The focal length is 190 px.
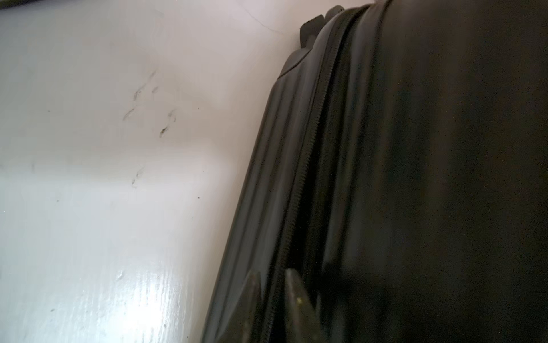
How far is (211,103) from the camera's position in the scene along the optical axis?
17.5 cm

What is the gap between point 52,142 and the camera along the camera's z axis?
121 mm

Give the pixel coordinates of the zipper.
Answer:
(302, 166)

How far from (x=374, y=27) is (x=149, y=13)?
0.16 m

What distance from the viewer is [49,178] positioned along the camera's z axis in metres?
0.12

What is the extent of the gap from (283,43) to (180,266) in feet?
0.77

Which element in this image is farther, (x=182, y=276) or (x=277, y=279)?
(x=182, y=276)

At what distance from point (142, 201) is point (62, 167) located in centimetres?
5.0

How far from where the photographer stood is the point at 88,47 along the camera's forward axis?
129 millimetres

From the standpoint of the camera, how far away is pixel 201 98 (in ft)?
0.56

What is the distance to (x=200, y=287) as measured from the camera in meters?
0.17

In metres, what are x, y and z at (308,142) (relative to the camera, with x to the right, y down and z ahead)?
(0.021, -0.015, 0.112)

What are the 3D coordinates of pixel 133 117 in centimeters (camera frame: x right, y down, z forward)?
(-10.4, -3.7, 14.3)

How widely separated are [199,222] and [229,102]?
0.11 metres

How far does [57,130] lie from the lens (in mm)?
122

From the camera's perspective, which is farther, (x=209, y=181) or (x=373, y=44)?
(x=209, y=181)

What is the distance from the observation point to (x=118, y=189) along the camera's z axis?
0.14m

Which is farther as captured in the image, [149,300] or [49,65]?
[149,300]
